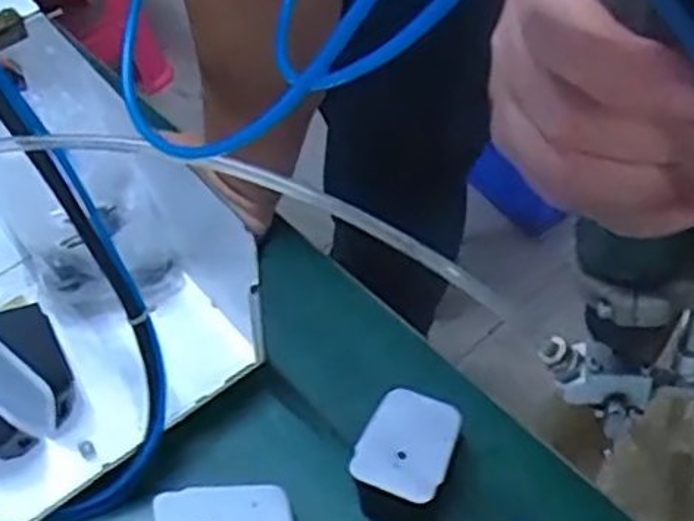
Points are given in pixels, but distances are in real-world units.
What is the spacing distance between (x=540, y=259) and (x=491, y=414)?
3.146 ft

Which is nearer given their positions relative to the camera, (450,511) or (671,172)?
(671,172)

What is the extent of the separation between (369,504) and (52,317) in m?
0.210

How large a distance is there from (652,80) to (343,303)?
38.4 cm

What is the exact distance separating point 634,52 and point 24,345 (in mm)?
361

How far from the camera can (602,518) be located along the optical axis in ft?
1.596

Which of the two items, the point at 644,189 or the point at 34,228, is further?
the point at 34,228

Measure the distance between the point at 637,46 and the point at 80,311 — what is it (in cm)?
38.8

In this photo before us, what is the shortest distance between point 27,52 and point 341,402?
0.271 m

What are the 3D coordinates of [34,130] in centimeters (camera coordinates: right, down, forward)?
(-13.4, -5.6, 37.8)

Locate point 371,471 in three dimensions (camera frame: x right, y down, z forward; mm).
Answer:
(12, 107, 455)

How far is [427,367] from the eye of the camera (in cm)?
55.4

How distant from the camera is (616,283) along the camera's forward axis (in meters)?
0.293

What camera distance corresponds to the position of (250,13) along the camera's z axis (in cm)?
48.6

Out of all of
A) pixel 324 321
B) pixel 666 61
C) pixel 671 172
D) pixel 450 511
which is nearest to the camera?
pixel 666 61

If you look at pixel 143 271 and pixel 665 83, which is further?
pixel 143 271

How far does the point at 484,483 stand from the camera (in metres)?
0.500

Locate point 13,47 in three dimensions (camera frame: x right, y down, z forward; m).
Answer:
(-0.188, -0.120, 0.498)

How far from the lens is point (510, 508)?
0.492m

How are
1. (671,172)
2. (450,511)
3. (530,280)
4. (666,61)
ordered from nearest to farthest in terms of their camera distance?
1. (666,61)
2. (671,172)
3. (450,511)
4. (530,280)

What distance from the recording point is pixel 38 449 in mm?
472

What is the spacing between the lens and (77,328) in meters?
0.517

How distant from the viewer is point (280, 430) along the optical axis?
1.664ft
